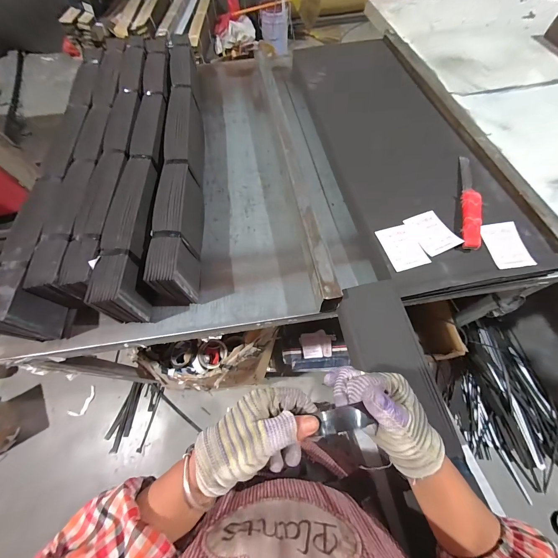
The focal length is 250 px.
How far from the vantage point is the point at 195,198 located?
64.2 cm

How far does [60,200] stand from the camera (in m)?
0.533

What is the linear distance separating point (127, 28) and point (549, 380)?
344.5 cm

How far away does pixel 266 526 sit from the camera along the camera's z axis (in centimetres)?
23.0

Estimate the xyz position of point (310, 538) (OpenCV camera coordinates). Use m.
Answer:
(0.028, 0.229, 0.221)

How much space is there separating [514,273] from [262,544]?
0.603 metres

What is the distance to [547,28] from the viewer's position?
1.004m

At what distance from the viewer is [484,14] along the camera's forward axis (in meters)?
1.144

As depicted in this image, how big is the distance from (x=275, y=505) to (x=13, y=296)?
1.764 feet

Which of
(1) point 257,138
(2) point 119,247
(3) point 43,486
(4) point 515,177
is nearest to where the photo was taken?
(2) point 119,247

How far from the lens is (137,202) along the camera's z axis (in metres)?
0.554

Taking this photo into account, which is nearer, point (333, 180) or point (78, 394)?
point (333, 180)

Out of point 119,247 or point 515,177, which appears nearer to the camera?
point 119,247

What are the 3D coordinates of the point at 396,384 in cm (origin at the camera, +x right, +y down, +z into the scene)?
(12.2, 11.0, 26.0)

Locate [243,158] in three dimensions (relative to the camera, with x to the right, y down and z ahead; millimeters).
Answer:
(-109, -372, 771)

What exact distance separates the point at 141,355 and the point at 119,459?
2.136 feet

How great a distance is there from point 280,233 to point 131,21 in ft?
8.104

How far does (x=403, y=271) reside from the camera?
1.660ft

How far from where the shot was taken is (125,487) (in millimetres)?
232

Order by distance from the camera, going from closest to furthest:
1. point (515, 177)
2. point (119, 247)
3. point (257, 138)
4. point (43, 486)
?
point (119, 247), point (515, 177), point (257, 138), point (43, 486)

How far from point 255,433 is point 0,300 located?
0.516 meters

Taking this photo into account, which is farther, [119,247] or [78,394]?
[78,394]

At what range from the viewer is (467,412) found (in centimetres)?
112.2
